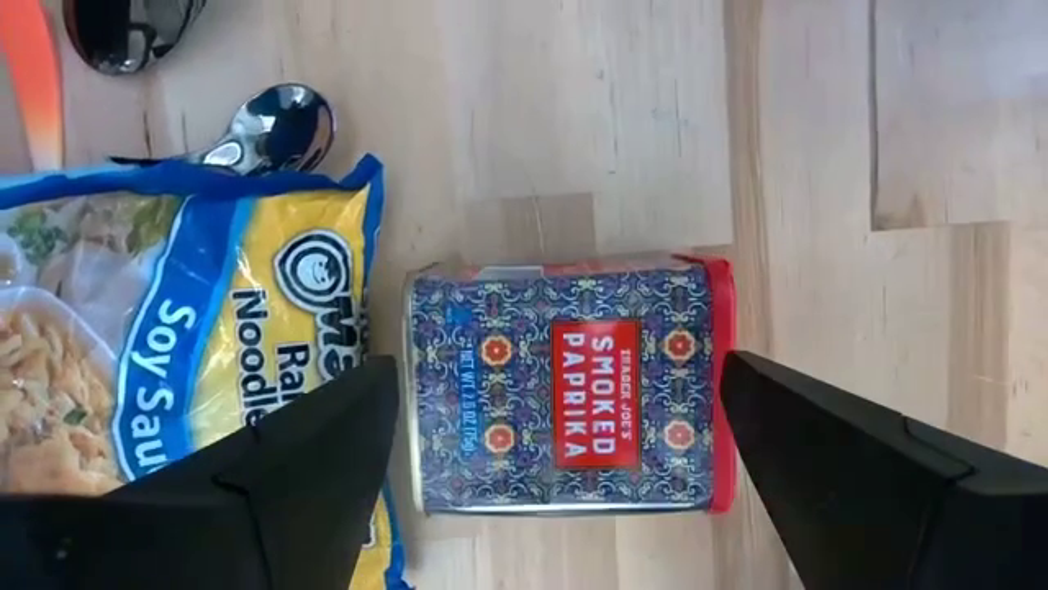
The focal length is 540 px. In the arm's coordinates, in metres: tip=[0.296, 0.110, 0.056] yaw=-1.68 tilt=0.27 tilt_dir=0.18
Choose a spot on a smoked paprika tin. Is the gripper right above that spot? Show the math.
Smoked paprika tin: pixel (564, 389)
Spot straight below the gripper: (572, 366)
Gap right in the image: about -0.001 m
Gap up in the image: about -0.005 m
Image right, in the arm's axes = (cos(yaw), sin(yaw)) = (cos(-1.68), sin(-1.68)) = (-0.109, -0.994)
Image up, in the arm's axes = (-sin(yaw), cos(yaw)) = (0.994, -0.109)
Move = gap right * image right + gap up * image up = -0.001 * (-0.109, -0.994) + (-0.005) * (0.994, -0.109) = (-0.005, 0.002) m
Target = tip + move = (0.296, 0.110) + (-0.005, 0.002) = (0.291, 0.112) m
Distance to move = sqrt((-0.005)^2 + 0.002^2) = 0.005 m
Lined up (within 0.02 m)? 0.005 < 0.02, so yes
